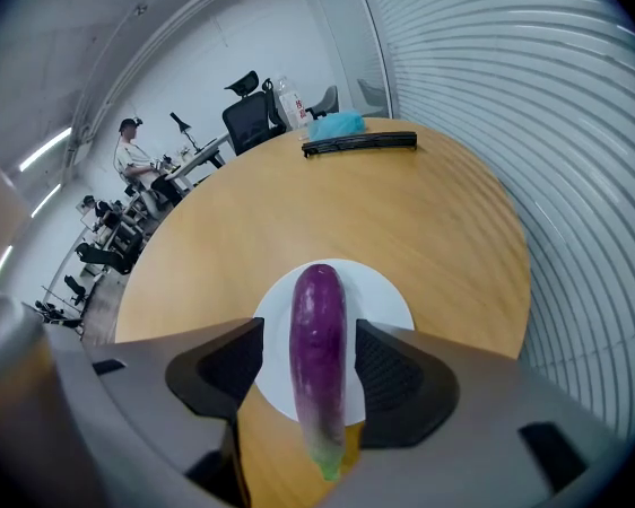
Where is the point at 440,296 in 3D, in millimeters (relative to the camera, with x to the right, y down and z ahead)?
(116, 42, 143)

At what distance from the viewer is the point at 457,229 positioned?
17.5cm

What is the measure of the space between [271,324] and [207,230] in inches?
11.25

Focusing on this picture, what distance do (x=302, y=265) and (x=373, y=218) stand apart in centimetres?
11.5

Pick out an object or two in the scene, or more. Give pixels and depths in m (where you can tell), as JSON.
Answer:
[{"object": "bottle", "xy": [286, 103], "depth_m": 0.410}, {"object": "white plate", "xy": [382, 296], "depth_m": 0.161}, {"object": "blue cloth", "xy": [339, 124], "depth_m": 0.404}, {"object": "person", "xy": [129, 156]}, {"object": "purple eggplant", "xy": [320, 347]}, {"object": "round wooden table", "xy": [401, 201], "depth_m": 0.224}]

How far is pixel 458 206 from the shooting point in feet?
0.626

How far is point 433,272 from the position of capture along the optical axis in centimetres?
15.8

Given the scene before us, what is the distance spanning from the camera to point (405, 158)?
279 millimetres

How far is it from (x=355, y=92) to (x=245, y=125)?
96.9 cm

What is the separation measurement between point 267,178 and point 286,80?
34.4cm

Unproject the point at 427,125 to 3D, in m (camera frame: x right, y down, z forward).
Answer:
(0.350, -0.389, 0.395)

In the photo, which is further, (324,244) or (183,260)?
(183,260)

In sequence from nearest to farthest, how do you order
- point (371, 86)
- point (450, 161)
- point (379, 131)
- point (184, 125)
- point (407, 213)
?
point (407, 213), point (450, 161), point (379, 131), point (371, 86), point (184, 125)

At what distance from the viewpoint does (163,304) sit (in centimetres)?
25.3

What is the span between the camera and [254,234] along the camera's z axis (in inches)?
10.89

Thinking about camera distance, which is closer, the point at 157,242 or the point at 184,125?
the point at 157,242

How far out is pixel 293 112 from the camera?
432mm

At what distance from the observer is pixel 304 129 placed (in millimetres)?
486
